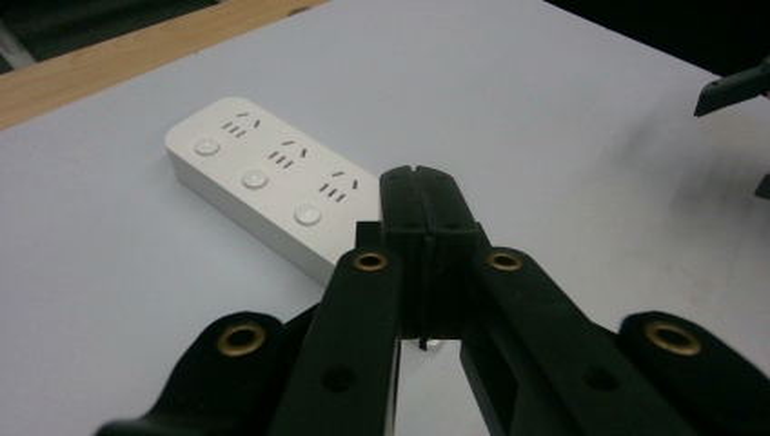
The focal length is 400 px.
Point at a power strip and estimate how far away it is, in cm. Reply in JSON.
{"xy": [287, 188], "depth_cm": 24.2}
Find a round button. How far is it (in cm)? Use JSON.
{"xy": [306, 213], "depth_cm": 23.0}
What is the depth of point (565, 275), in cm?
26.3
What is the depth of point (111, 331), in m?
0.211
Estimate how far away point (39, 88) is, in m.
0.337
